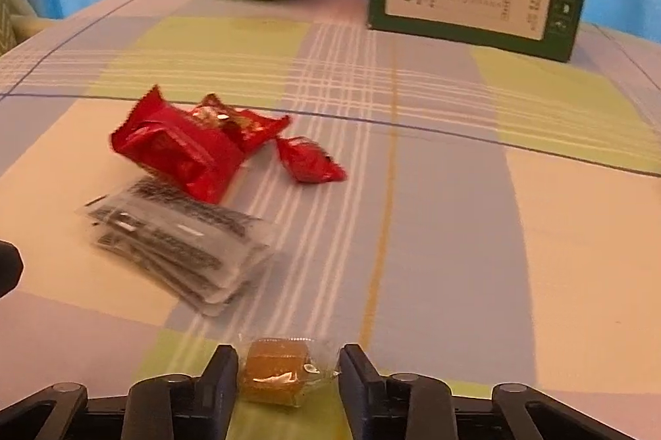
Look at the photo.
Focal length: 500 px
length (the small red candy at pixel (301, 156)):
3 cm
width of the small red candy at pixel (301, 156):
2 cm
